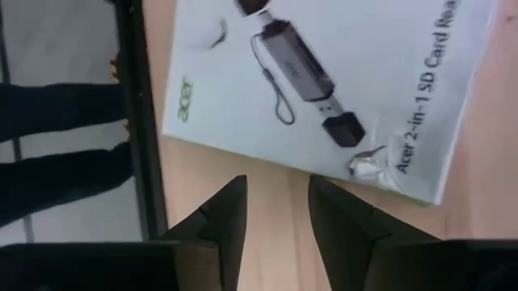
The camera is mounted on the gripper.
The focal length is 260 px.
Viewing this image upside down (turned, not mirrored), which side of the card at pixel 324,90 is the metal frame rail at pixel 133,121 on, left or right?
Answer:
right
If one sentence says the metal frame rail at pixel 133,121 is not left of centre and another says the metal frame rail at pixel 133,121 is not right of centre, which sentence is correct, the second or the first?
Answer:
the second
